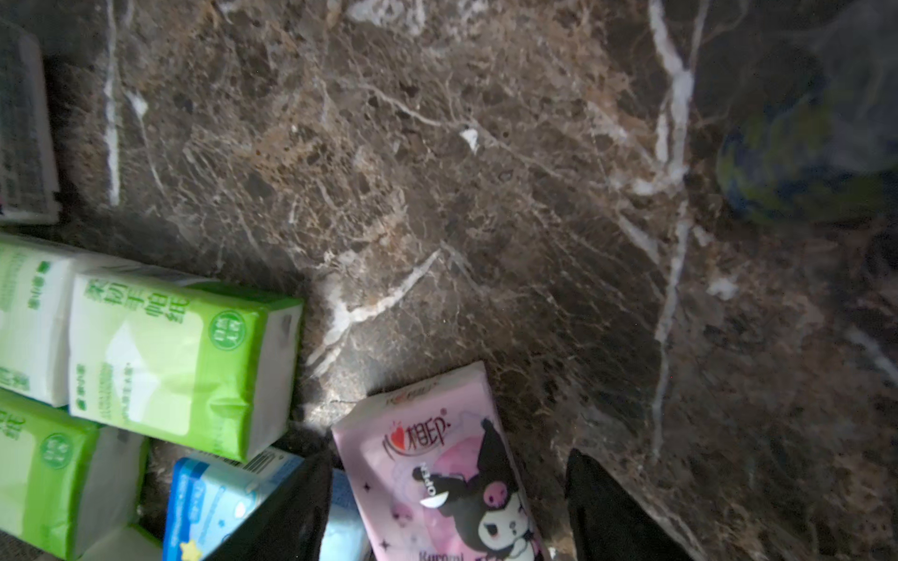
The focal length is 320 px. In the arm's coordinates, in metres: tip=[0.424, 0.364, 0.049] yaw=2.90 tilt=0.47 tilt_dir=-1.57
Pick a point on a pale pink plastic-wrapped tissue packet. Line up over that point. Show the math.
Pale pink plastic-wrapped tissue packet: pixel (425, 454)
Spot straight below the gripper: (447, 464)
Error right in the picture ≈ -0.007 m
Error up in the picture ≈ 0.002 m
Picture right, in the arm's axes = (cos(yaw), sin(yaw)) = (cos(2.90), sin(2.90)) = (-0.971, 0.239)
Picture up, in the arm's axes = (-sin(yaw), cos(yaw)) = (-0.239, -0.971)
Move = error right × picture right + error up × picture up = -0.007 × (-0.971, 0.239) + 0.002 × (-0.239, -0.971) = (0.006, -0.004) m
New position = tip + move = (0.424, 0.364) + (0.006, -0.004) = (0.430, 0.360) m
Length of the move = √(0.006² + (-0.004)²) = 0.007 m
Lined up to begin with (within 0.02 m)? 0.007 < 0.02, so yes
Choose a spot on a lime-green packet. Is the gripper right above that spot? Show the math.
Lime-green packet: pixel (182, 363)
Spot straight below the gripper: (447, 464)
Error right in the picture ≈ -0.089 m
Error up in the picture ≈ 0.026 m
Picture right, in the arm's axes = (cos(yaw), sin(yaw)) = (cos(2.90), sin(2.90)) = (-0.971, 0.239)
Picture up, in the arm's axes = (-sin(yaw), cos(yaw)) = (-0.239, -0.971)
Move = error right × picture right + error up × picture up = -0.089 × (-0.971, 0.239) + 0.026 × (-0.239, -0.971) = (0.080, -0.047) m
New position = tip + move = (0.424, 0.364) + (0.080, -0.047) = (0.504, 0.317) m
Length of the move = √(0.080² + (-0.047)²) = 0.093 m
Lined up (within 0.02 m)? 0.093 ≥ 0.02, so no
